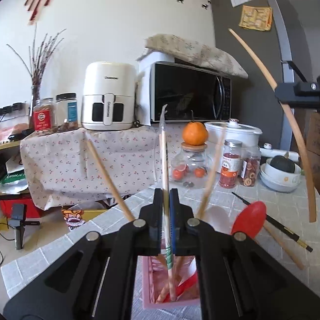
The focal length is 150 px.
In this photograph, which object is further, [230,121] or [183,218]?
[230,121]

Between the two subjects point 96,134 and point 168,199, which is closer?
point 168,199

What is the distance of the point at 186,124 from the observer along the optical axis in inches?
27.16

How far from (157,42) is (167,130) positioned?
37.0 cm

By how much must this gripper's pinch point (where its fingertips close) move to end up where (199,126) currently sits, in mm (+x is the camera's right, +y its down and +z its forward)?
(111, -128, 291)

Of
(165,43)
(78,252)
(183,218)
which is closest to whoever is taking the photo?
(78,252)

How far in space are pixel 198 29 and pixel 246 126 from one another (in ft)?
2.895

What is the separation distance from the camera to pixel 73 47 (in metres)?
0.580

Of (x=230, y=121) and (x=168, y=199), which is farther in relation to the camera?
(x=230, y=121)

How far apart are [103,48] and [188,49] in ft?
1.661

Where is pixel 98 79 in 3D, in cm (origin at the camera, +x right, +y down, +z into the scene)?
(-24.6, -31.4, 49.7)

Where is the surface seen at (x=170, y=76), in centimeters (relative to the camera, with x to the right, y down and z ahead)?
(4.0, -33.4, 54.1)

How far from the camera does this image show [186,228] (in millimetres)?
76

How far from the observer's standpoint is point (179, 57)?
0.500 metres

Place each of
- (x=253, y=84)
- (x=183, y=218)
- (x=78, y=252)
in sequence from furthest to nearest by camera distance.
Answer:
(x=253, y=84), (x=183, y=218), (x=78, y=252)

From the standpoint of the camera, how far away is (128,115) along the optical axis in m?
0.602

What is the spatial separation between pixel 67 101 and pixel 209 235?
2.104 ft

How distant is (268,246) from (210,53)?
761mm

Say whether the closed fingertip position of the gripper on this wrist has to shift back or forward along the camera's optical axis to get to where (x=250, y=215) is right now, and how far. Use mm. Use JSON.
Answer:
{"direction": "forward", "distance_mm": 29}

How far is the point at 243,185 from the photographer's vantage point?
446mm

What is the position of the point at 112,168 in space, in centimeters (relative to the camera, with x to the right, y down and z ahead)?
(-19.3, 3.4, 59.9)

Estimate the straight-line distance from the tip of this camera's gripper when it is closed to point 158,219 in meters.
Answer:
0.050

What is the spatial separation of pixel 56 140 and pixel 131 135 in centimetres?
31.1

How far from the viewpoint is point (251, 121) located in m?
0.776

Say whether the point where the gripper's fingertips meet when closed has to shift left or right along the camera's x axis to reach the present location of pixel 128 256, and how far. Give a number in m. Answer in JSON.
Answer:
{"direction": "left", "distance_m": 0.019}

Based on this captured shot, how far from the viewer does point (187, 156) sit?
0.448 m

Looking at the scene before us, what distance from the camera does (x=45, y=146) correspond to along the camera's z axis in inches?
18.19
